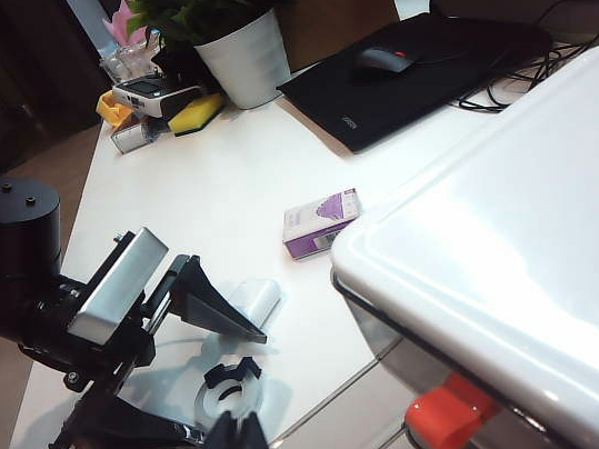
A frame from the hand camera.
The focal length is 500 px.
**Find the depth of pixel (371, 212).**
194 mm

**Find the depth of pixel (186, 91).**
1038 mm

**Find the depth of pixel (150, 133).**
1046 mm

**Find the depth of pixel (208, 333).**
439 mm

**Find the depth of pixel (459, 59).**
655 mm

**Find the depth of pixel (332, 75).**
812 mm

